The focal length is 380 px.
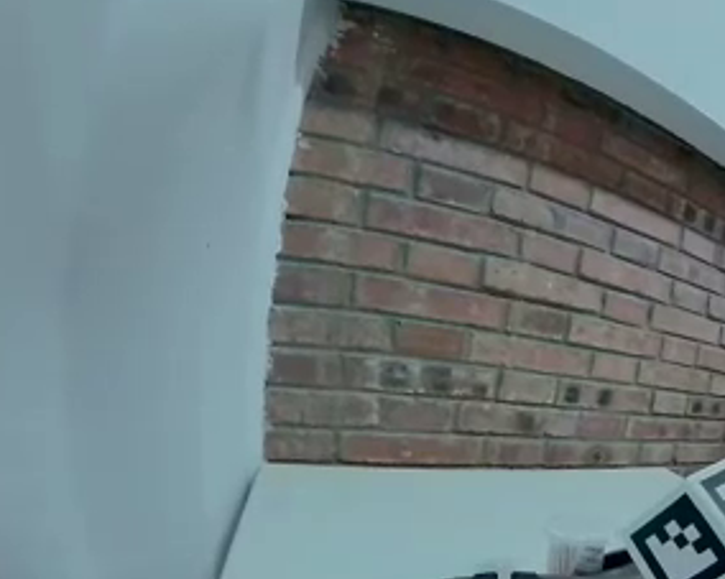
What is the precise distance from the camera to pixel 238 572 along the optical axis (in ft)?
1.030

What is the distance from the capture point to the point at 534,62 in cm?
59.3

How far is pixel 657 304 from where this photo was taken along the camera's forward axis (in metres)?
0.606

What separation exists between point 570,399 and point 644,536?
19.20 inches

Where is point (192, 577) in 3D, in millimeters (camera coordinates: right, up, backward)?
(-174, -245, -300)

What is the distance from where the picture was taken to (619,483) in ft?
1.734

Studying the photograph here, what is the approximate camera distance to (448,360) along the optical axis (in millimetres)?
580

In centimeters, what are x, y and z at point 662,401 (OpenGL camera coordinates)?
(60.4, -21.1, -60.5)

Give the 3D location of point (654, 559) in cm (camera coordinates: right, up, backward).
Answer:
(15.8, -15.1, -13.9)

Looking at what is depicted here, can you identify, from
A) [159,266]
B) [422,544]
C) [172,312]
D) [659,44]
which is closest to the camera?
[159,266]

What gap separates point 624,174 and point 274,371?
2.223 ft

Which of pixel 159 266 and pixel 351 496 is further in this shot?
pixel 351 496

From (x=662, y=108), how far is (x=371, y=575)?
2.584 feet

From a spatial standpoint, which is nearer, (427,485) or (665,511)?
(665,511)

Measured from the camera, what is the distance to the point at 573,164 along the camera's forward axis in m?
0.598

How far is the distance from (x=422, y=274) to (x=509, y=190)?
0.196 metres

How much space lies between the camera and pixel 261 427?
557 millimetres

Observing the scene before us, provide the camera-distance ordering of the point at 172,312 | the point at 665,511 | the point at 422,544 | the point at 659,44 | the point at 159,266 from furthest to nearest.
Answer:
the point at 659,44, the point at 422,544, the point at 172,312, the point at 159,266, the point at 665,511

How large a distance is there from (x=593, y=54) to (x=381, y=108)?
312 millimetres

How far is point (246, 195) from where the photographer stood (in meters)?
0.447

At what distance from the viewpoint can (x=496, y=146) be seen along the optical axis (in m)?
0.591

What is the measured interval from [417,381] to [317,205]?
29.3 cm

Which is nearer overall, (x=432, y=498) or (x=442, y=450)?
(x=432, y=498)
